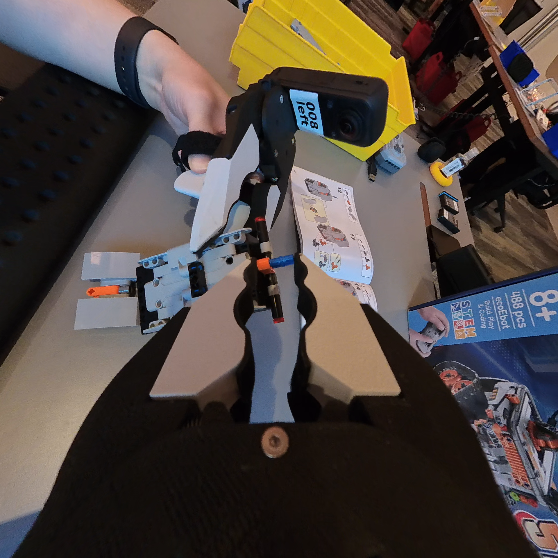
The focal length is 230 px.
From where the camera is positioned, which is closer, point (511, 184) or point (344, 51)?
point (344, 51)

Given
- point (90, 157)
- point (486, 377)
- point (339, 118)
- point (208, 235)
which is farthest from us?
point (486, 377)

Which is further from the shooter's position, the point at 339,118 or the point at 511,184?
the point at 511,184

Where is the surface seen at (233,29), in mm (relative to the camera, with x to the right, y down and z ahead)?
(-82, -449, 421)

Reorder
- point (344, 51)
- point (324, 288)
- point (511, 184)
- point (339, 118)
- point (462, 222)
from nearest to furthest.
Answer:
1. point (324, 288)
2. point (339, 118)
3. point (344, 51)
4. point (462, 222)
5. point (511, 184)

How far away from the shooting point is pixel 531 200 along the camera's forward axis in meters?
2.246

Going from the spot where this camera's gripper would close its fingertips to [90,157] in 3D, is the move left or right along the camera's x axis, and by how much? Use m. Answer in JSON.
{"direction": "left", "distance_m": 0.172}

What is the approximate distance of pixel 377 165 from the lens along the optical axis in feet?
1.579

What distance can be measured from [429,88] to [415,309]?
3.713m

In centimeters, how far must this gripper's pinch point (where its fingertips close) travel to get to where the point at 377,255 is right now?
28.9

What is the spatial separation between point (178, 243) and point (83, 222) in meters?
0.078

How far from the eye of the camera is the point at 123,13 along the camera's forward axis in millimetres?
208

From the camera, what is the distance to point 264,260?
6.13 inches

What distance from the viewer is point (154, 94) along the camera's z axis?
223mm

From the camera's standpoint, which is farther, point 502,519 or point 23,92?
point 23,92

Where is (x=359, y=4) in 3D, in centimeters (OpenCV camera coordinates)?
(101.5, -345.4, 294.6)

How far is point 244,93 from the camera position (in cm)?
16.6

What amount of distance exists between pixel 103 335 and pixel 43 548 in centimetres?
18.5

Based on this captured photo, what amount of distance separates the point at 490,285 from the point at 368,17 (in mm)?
4307

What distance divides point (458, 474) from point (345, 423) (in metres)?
0.024

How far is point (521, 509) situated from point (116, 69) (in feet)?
1.725

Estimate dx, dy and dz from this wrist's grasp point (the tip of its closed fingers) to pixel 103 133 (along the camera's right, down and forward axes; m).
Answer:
(-0.169, -0.129, 0.074)

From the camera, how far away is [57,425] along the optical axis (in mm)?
165

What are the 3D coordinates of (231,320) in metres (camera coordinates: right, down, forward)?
(-0.018, 0.016, 0.087)

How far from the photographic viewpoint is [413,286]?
0.403 meters

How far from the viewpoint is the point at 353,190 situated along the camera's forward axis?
1.376 feet

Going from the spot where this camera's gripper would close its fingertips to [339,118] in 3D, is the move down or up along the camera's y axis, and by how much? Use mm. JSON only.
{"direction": "up", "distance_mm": 117}
